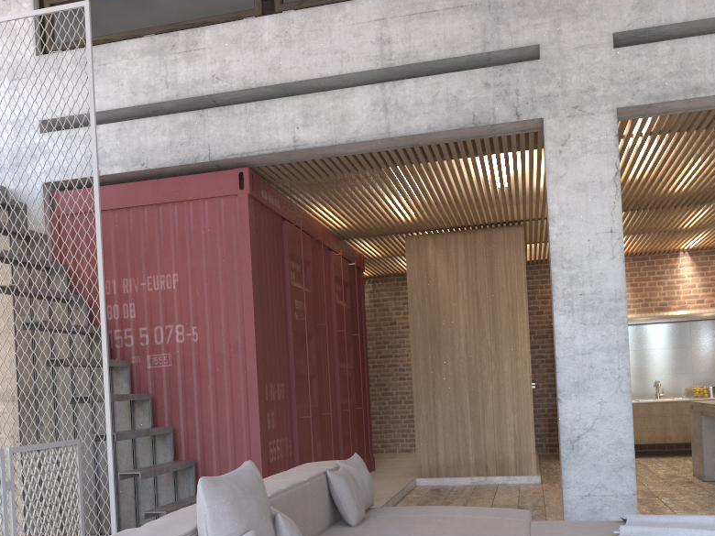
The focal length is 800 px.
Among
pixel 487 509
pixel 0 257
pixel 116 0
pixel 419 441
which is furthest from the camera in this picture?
pixel 419 441

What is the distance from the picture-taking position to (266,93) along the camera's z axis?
7.10 metres

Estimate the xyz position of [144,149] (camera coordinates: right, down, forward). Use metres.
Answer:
(-1.84, -1.00, 7.09)

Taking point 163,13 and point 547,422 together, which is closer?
point 163,13

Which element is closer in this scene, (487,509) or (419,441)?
(487,509)

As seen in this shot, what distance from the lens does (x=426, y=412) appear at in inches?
399

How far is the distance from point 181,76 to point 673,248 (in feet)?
29.7

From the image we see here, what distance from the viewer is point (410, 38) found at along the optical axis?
22.0 ft

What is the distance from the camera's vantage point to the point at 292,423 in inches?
302

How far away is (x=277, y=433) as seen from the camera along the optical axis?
23.5 ft

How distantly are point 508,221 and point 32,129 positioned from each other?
5.62 meters

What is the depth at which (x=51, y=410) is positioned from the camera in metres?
6.96

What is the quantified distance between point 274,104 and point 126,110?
139 centimetres

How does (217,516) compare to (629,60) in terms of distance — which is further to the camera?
(629,60)

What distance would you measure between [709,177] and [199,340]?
5.48 meters

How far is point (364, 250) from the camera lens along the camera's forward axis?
11.9m

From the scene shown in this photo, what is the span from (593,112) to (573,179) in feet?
1.67

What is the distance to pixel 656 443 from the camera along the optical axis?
1222cm

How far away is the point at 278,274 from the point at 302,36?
209 centimetres

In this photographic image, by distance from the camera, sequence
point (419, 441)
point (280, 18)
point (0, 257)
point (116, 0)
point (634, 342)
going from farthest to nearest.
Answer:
point (634, 342), point (419, 441), point (116, 0), point (280, 18), point (0, 257)

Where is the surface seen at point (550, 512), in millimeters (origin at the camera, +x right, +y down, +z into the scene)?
(1845, 2321, 7481)

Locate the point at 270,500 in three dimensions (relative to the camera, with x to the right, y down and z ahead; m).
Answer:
(-0.40, 1.06, 3.57)

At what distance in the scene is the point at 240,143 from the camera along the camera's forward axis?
6.90m
